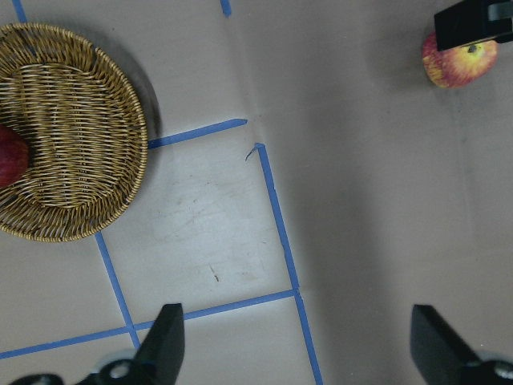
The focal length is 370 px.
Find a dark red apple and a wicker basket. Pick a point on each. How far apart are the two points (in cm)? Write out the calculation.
Dark red apple: pixel (13, 146), depth ≈ 42.8 cm
Wicker basket: pixel (68, 99), depth ≈ 45.1 cm
Difference in the image plane ≈ 7.9 cm
Depth difference = 45.1 - 42.8 = 2.3 cm
Total distance = √(difference in the image plane² + depth difference²) = √(7.9² + 2.3²) = 8.2 cm
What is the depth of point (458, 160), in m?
0.461
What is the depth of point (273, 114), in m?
0.454
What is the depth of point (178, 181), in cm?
47.5
